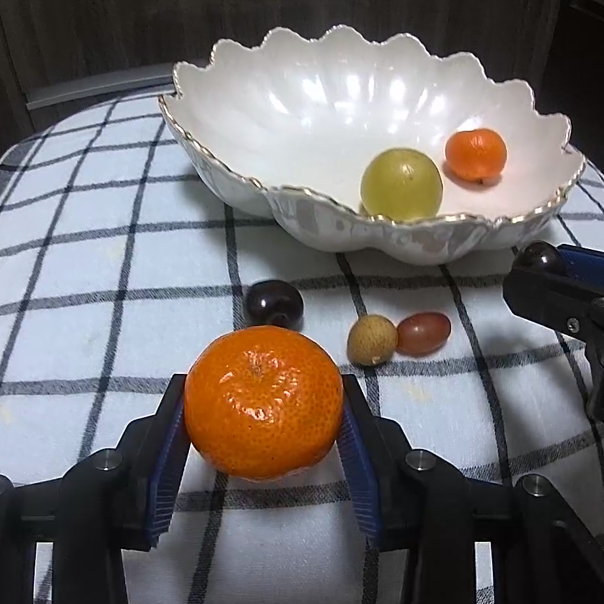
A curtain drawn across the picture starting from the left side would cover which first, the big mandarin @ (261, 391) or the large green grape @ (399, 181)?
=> the big mandarin
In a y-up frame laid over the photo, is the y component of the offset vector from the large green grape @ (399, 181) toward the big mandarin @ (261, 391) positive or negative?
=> negative
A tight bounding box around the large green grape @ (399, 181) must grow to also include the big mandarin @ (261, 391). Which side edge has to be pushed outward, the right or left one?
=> left
